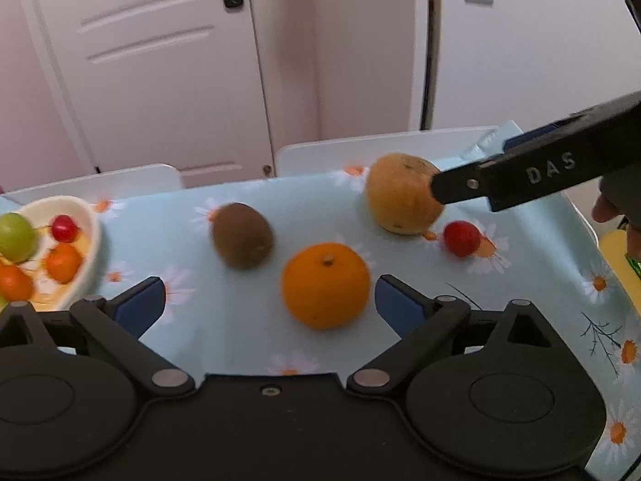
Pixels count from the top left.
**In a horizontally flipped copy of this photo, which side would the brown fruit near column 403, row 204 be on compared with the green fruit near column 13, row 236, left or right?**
Left.

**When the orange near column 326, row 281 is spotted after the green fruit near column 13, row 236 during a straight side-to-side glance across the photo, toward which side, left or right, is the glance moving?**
Right.

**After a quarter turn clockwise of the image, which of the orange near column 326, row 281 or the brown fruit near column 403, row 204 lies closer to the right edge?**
The brown fruit.

